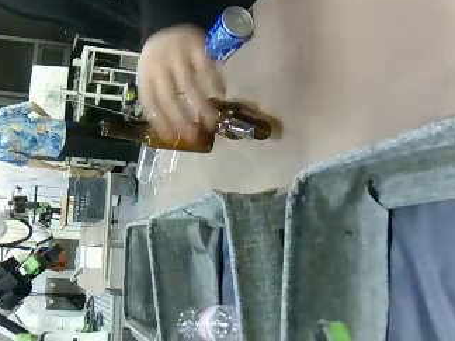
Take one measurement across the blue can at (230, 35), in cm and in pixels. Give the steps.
Actual span ≈ 5.1 cm
Opposite edges: (216, 21), (240, 45)
Span in pixels = sqrt((240 - 216)^2 + (45 - 21)^2) = 34 px
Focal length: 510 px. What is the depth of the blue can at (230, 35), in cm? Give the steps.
Distance from the camera = focal length * actual span / span in pixels = 510 * 5.1 / 34 = 76.5 cm
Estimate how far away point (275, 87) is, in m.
0.66
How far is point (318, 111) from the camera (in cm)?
54.9
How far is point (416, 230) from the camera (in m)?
0.38
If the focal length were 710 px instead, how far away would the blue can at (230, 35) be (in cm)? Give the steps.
Distance from the camera = focal length * actual span / span in pixels = 710 * 5.1 / 34 = 106.5 cm
